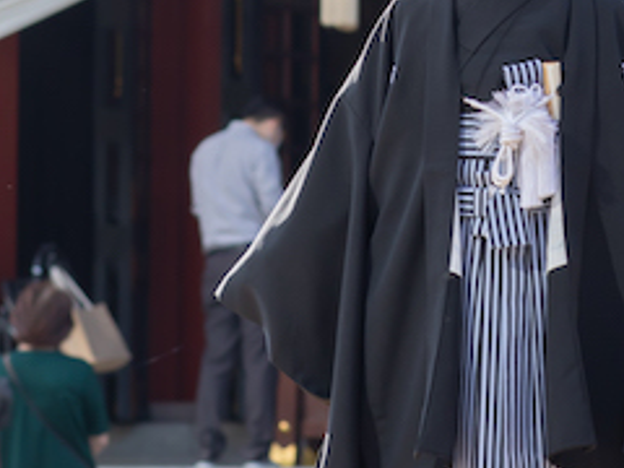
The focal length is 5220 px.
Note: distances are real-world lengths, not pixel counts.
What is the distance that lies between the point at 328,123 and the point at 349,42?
20334 millimetres

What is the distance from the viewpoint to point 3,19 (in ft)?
69.8

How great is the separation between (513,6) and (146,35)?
18751 millimetres

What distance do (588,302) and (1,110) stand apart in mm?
15203

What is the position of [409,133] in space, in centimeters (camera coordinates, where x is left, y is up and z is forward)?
(-14, 14, 733)

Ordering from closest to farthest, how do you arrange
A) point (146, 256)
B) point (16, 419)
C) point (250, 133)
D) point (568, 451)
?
point (568, 451)
point (16, 419)
point (250, 133)
point (146, 256)

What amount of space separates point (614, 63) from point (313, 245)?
496 mm

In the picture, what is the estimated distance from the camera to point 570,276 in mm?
7078

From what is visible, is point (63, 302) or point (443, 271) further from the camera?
point (63, 302)

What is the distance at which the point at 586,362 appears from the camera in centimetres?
709

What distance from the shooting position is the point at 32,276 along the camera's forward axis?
79.5 ft

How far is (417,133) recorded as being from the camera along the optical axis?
732 centimetres

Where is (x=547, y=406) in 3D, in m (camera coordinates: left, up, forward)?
(-0.32, -0.23, 7.01)

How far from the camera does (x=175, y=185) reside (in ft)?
86.5

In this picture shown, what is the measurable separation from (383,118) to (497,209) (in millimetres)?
251

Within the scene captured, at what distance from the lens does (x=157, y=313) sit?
86.9ft

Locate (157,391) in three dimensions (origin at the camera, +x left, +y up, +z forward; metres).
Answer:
(0.78, -0.80, 26.54)

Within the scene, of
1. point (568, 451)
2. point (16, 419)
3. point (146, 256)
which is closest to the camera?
point (568, 451)

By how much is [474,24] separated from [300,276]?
431mm

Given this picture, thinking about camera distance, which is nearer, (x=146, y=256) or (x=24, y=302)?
(x=24, y=302)

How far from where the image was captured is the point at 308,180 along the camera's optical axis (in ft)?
24.3

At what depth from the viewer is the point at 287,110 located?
25.8 meters

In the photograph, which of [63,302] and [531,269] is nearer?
[531,269]
